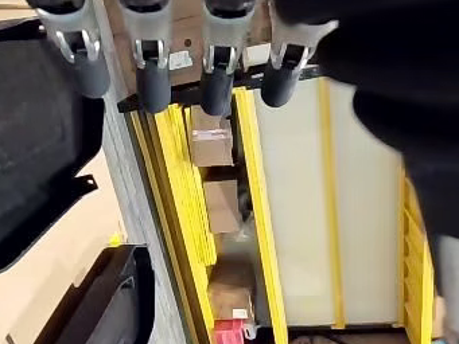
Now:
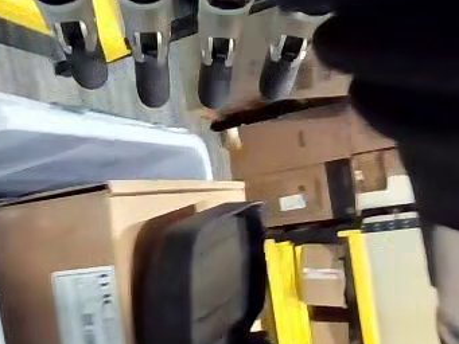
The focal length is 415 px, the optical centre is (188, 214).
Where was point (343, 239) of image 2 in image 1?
[230, 98]
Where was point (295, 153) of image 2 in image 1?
[180, 1]
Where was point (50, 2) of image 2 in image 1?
on the gripper
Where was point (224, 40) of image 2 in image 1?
moved
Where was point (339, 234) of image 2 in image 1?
[227, 92]
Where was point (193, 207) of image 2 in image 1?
out of view
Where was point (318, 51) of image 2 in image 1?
on the gripper
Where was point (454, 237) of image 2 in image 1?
on the gripper
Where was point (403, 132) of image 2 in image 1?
on the gripper
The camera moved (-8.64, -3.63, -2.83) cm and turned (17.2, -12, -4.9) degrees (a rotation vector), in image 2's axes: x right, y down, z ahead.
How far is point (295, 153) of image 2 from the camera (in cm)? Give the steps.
Match in image 1: (180, 1)
Lens distortion: small
Without the rotation = (180, 1) rotated by (-17.2, 12, 4.9) degrees = (277, 142)
Shift in x = 277 - 295 = -18 px
Pixels from centre = 277 - 188 = 89 px
Depth = (focal length * move right - pixels from centre * move ahead) / shift = (415 * (-8.64) - 89 * (-2.83)) / (-18) = (-3585.6 - (-251.87)) / (-18) = -3333.73 / (-18) = 185.2 cm
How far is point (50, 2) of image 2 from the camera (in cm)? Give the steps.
Match in image 1: it moves with the camera, so can't triangulate
Estimated depth ~ 11.5 cm
